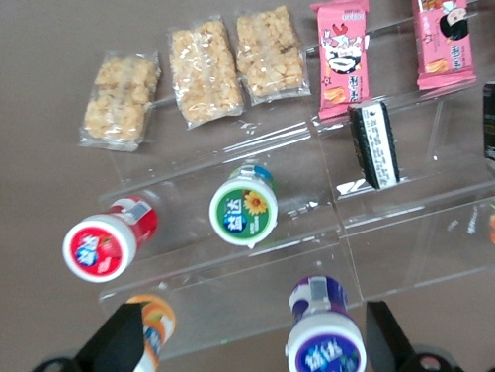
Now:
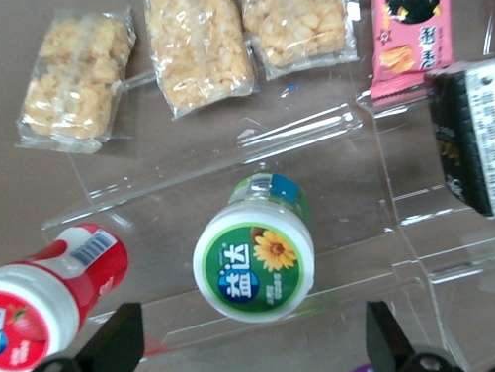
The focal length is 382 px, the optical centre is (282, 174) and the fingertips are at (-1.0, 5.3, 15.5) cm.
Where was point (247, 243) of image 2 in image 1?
[240, 198]
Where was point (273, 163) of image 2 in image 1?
[255, 159]
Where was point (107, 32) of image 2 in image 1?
[143, 69]
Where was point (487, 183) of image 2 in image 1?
[375, 170]
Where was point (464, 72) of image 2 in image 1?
[361, 108]
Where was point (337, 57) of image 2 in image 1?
[297, 92]
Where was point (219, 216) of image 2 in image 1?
[225, 184]
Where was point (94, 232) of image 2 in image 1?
[137, 201]
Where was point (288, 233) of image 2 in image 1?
[262, 193]
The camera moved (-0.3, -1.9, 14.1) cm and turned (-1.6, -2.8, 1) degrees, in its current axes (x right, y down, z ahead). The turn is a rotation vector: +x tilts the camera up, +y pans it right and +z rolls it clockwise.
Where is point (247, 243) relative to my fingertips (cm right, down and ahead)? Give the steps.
Same point in image 1: (240, 198)
Lens distortion: small
Without the rotation = (240, 198) rotated by (1.6, 2.8, -1) degrees = (259, 188)
Parallax in y = 188 - 243 = -55 px
Pixels from centre = 188 - 174 = 14 px
Depth = (focal length · move down - pixels from centre · move ahead) / parallax = (382 · (-1.9) - 14 · 14.1) / (-55) = (-725.8 - 197.4) / (-55) = -923.2 / (-55) = 16.8 cm
Right of the camera = (x - centre x) · depth / focal length = (247 - 282) · 16.8 / 382 = -1.5 cm
Down from the camera = (y - centre y) · depth / focal length = (243 - 174) · 16.8 / 382 = 3.0 cm
From the fingertips = (right, down, depth) - fingertips = (-1.5, 3.0, 16.8) - (-1.0, 5.3, 15.5) = (-0.5, -2.3, 1.3) cm
Between the fingers? no
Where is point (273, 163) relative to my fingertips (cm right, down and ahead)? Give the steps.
Same point in image 1: (255, 159)
Lens distortion: small, but there's too little parallax to triangulate reliably
Depth by eye ≈ 32.8 cm
Right of the camera = (x - centre x) · depth / focal length = (273 - 282) · 32.8 / 382 = -0.8 cm
Down from the camera = (y - centre y) · depth / focal length = (163 - 174) · 32.8 / 382 = -0.9 cm
From the fingertips = (right, down, depth) - fingertips = (-0.8, -0.9, 32.8) - (-1.0, 5.3, 15.5) = (0.2, -6.2, 17.3) cm
Between the fingers? no
